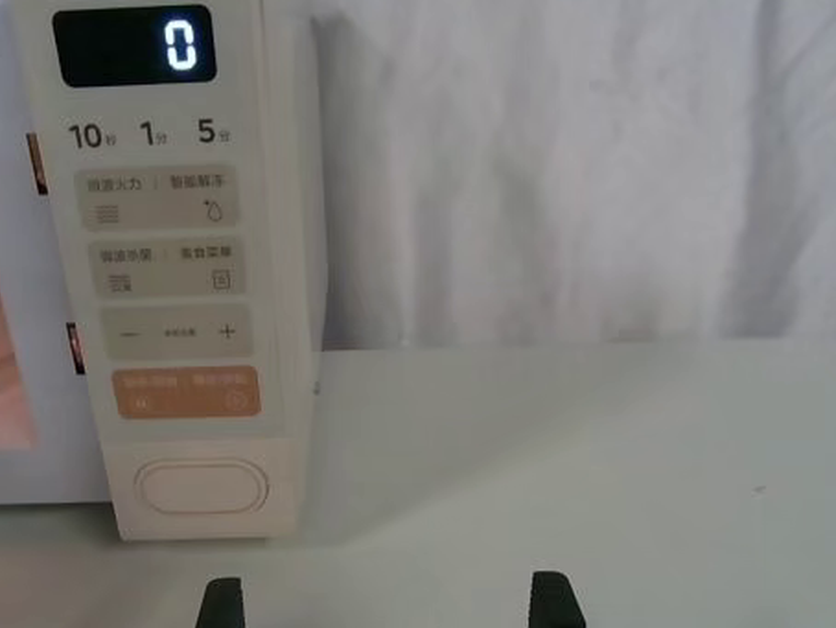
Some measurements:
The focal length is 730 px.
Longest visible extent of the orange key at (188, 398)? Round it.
6 cm.
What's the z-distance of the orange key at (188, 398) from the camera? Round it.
29 cm.
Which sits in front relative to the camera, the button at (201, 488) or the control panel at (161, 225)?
The control panel.
